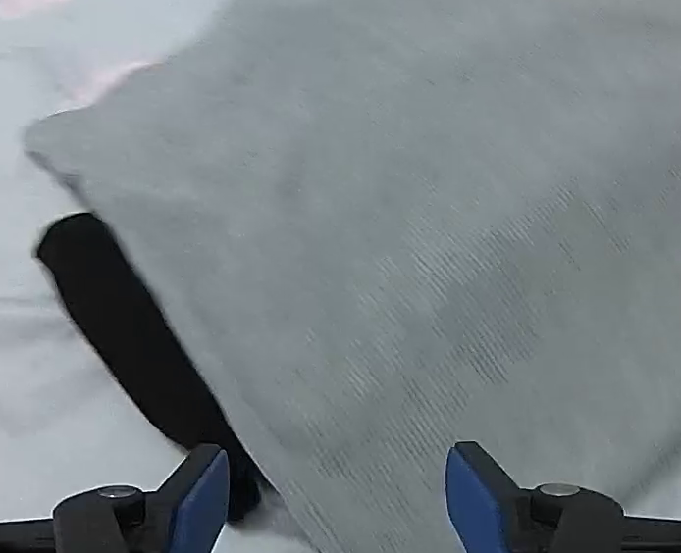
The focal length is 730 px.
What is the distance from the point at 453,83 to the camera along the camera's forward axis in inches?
12.38

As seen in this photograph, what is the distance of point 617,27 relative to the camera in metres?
0.33

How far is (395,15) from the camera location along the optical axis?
34.1 cm

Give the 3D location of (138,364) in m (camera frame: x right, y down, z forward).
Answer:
(-0.073, 0.032, 0.258)

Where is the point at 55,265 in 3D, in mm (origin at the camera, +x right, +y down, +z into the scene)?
(-115, -5, 282)

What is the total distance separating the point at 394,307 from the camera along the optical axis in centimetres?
26.1

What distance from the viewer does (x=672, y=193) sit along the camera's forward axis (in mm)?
278

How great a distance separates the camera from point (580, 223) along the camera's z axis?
273mm

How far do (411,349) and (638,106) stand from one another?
156mm

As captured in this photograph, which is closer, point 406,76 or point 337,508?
point 337,508

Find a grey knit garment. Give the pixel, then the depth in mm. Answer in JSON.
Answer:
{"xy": [486, 181], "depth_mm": 285}

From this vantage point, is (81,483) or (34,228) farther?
(34,228)

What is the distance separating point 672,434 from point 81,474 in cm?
20.6

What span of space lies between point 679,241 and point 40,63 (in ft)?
1.03

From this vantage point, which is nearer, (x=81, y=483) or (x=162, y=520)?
(x=162, y=520)

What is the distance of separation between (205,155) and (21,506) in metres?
0.16

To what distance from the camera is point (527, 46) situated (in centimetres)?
32.5

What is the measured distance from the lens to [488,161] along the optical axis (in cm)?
29.1
